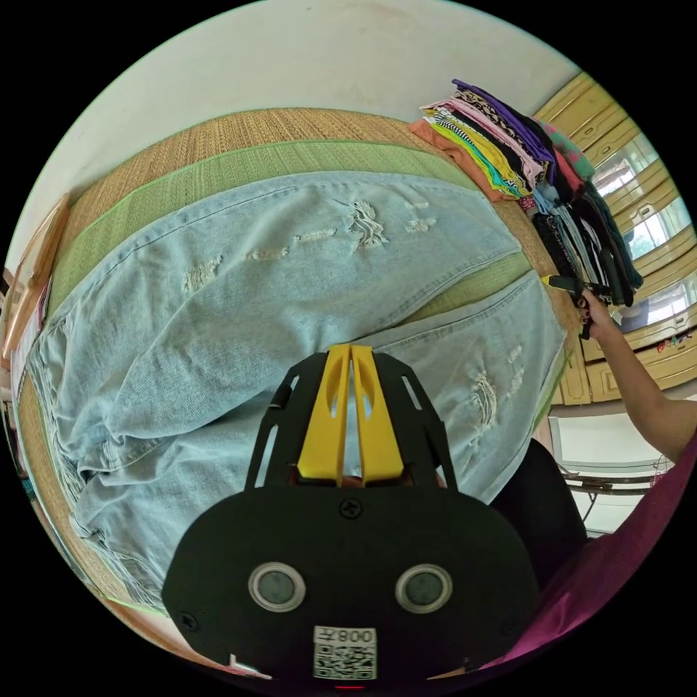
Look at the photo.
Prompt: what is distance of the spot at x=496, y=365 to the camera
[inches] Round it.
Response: 11 in

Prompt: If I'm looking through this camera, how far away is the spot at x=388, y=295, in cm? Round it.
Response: 25 cm

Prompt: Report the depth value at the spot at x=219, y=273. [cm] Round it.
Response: 20 cm

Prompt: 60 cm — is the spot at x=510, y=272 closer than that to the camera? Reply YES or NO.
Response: YES

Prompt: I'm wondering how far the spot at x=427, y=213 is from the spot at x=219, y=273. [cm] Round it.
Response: 36 cm

